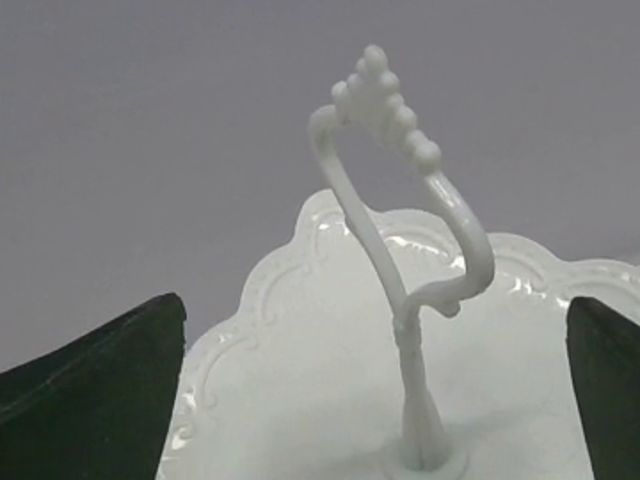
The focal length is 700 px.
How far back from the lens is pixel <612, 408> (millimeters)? 112 mm
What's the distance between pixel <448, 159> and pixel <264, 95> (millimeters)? 123 mm
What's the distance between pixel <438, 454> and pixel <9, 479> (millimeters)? 115 mm
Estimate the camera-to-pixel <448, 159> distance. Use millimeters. 424 mm
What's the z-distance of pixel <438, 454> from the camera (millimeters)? 178 mm
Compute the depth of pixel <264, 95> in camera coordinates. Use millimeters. 373 mm
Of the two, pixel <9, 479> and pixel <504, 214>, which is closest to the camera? pixel <9, 479>
